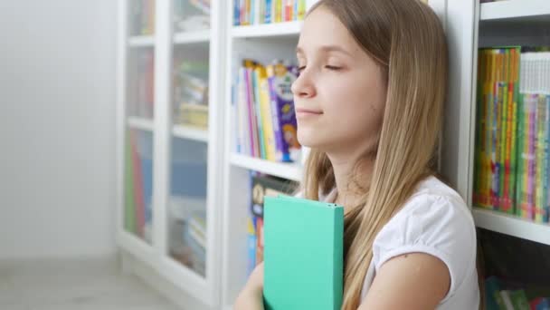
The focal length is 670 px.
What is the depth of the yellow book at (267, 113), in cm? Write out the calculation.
Edge pixels: (260, 66), (271, 160)
Physical span ≈ 23.5 cm
Apparent span = sqrt((271 - 260)^2 + (160 - 66)^2) = 95 px
Distance from the camera = focal length * physical span / apparent span = 670 * 23.5 / 95 = 165.7 cm
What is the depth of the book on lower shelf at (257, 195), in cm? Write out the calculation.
Edge pixels: (254, 172), (250, 270)
Physical span ≈ 25.7 cm
Apparent span = sqrt((254 - 250)^2 + (270 - 172)^2) = 98 px
Distance from the camera = focal length * physical span / apparent span = 670 * 25.7 / 98 = 175.7 cm
